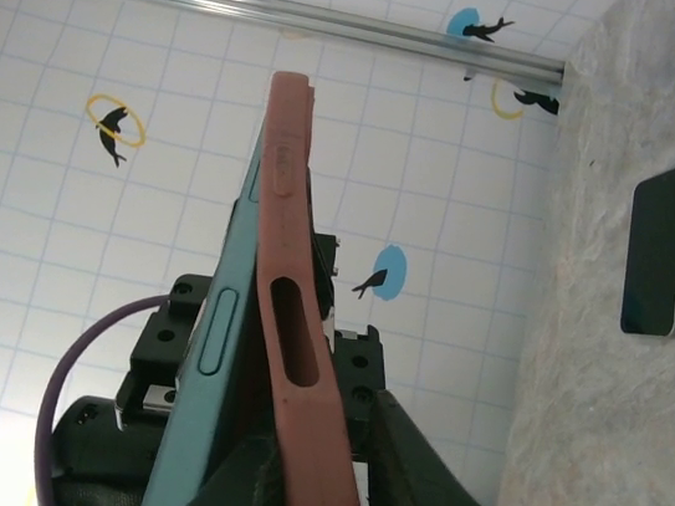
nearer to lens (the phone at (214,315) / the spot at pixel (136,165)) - the phone at (214,315)
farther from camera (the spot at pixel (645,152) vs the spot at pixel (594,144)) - the spot at pixel (594,144)
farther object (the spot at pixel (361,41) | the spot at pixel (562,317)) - the spot at pixel (361,41)
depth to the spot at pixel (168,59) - 77 centimetres
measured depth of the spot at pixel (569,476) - 50 centimetres
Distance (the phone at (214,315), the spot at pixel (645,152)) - 52 centimetres
